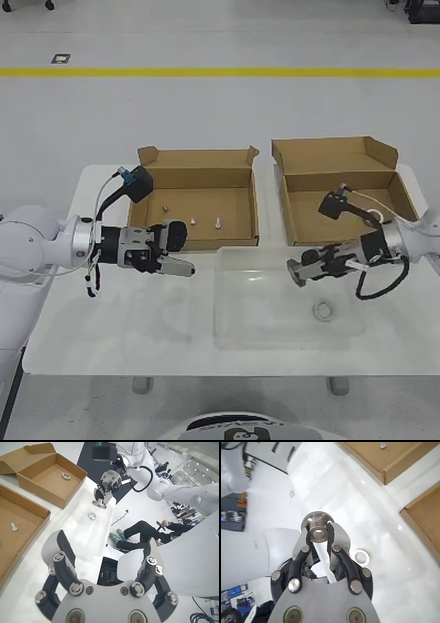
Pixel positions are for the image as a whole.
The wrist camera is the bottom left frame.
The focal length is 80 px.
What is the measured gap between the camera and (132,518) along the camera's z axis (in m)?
2.228

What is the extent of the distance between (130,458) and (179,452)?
25.942 feet

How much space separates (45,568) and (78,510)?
0.315 meters

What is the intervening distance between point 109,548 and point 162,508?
5.123 meters

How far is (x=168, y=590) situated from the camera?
68mm

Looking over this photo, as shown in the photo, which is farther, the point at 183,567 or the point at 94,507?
the point at 94,507

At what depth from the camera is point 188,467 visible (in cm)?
467.6

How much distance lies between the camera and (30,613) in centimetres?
21.0

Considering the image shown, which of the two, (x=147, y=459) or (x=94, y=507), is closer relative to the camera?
(x=147, y=459)

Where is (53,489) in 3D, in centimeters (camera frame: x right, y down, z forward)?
(-28.3, -23.4, 41.8)

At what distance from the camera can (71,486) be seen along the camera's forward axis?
1.612 feet

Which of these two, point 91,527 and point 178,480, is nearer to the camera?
point 91,527

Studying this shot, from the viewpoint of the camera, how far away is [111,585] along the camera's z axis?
792mm

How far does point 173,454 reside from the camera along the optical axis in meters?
4.675

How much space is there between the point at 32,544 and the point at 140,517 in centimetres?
263.9

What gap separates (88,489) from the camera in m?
0.574

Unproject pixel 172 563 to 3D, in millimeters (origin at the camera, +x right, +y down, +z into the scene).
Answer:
(245, 111, 291)

